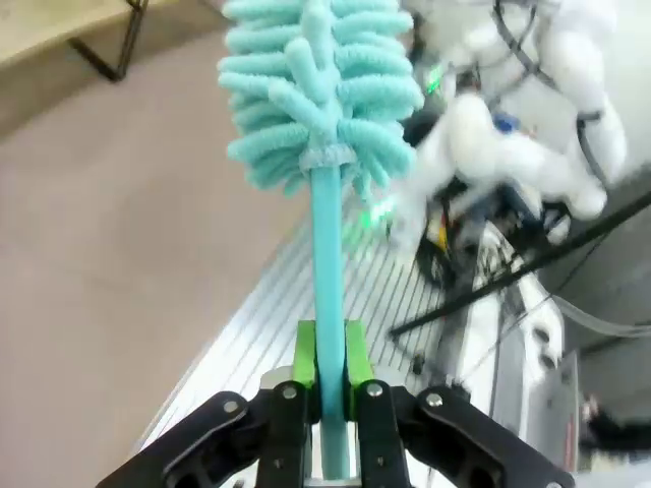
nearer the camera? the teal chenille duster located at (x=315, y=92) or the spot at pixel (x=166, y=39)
The teal chenille duster located at (x=315, y=92).
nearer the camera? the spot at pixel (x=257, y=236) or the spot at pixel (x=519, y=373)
The spot at pixel (x=257, y=236).
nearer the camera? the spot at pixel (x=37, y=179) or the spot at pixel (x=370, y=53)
The spot at pixel (x=370, y=53).
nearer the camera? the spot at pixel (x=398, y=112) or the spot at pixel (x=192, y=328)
The spot at pixel (x=398, y=112).
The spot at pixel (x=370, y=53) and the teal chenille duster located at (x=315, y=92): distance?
2.7 cm.
